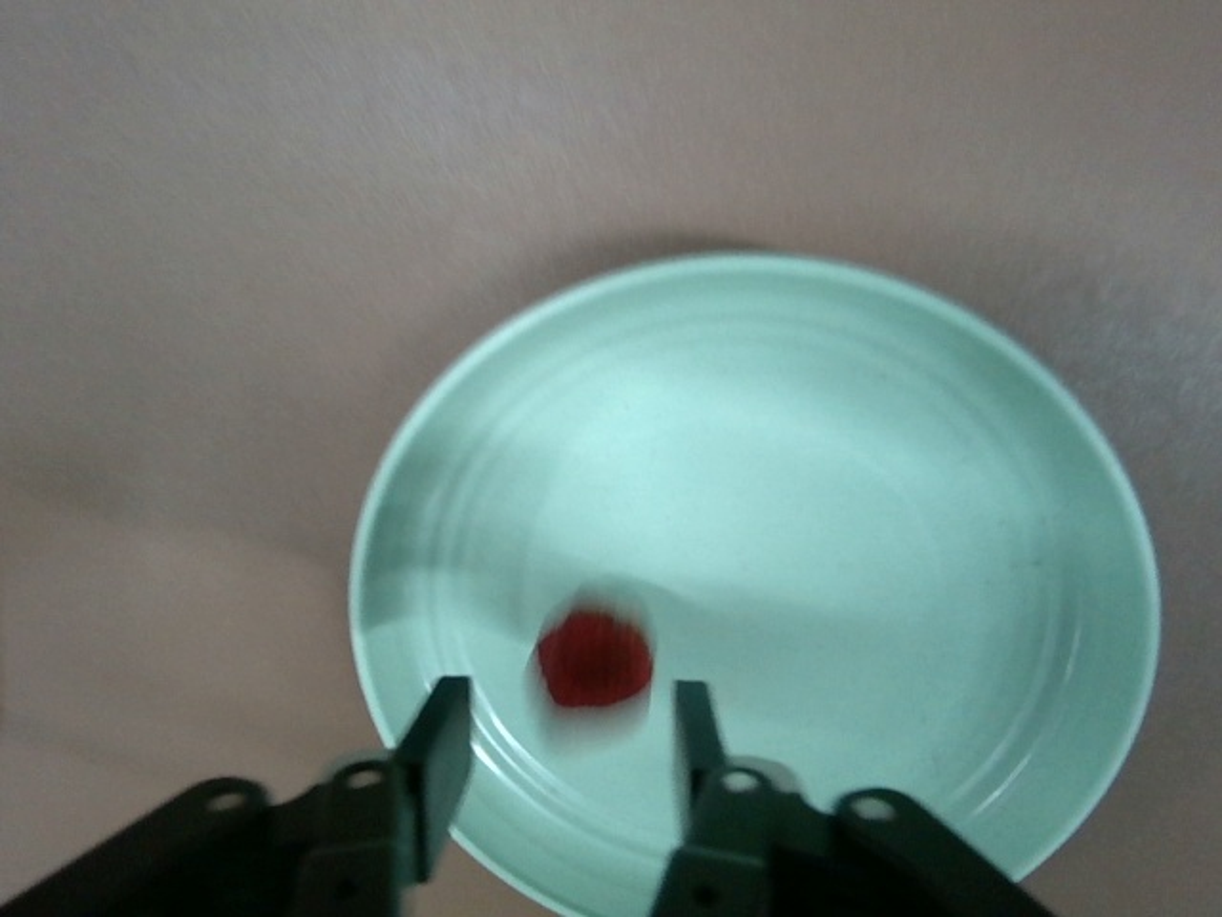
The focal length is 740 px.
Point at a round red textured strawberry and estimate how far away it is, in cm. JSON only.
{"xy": [596, 660], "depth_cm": 20.6}
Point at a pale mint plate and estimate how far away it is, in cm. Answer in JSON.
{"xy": [871, 530], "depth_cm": 19.2}
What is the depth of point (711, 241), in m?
0.182
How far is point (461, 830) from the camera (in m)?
0.214
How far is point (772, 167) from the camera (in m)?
0.175
